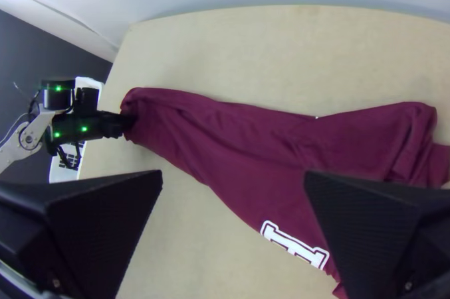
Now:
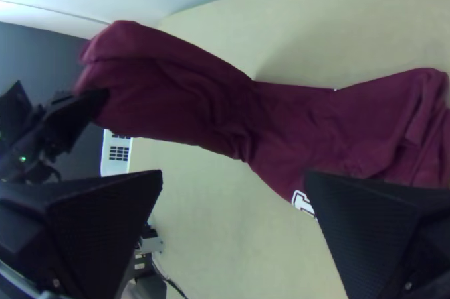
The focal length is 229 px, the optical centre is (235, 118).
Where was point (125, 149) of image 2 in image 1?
[76, 157]
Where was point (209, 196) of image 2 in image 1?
[166, 220]
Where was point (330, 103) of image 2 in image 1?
[310, 130]
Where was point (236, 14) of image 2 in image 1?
[214, 28]
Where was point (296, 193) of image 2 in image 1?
[266, 223]
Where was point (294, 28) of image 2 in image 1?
[276, 50]
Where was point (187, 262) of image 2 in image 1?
[139, 287]
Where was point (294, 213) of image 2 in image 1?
[263, 243]
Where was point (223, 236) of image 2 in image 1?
[180, 264]
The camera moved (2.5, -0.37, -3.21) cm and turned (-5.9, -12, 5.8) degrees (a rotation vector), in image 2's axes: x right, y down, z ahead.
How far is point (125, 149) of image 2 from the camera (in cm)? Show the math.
In image 1: (76, 157)
Lens distortion: too large to triangulate
Depth by eye ~ 110.7 cm
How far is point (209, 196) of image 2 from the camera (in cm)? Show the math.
In image 1: (166, 220)
Lens distortion: too large to triangulate
Depth by eye ~ 43.7 cm
